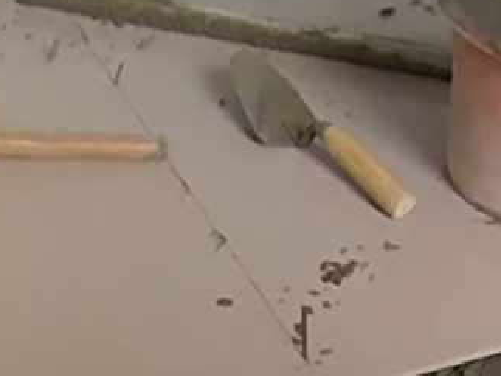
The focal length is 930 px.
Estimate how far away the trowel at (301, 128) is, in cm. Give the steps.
Endpoints: (229, 59), (401, 217)
Actual size ≈ 24.2 cm
Apparent size = √((401 - 229)² + (217 - 59)²) = 234 px
Distance from the camera = focal length · actual size / apparent size = 930 · 24.2 / 234 = 96.2 cm
